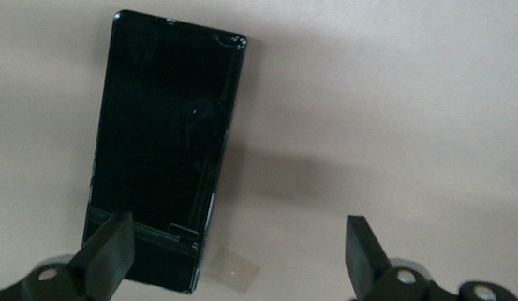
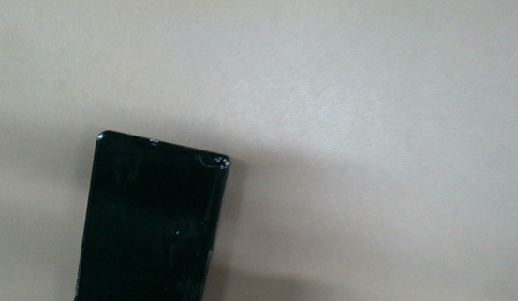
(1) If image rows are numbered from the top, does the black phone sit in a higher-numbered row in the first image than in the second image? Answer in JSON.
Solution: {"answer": "no"}
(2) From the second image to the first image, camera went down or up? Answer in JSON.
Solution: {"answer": "down"}
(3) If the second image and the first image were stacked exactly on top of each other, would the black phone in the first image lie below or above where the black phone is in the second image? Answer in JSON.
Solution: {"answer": "above"}
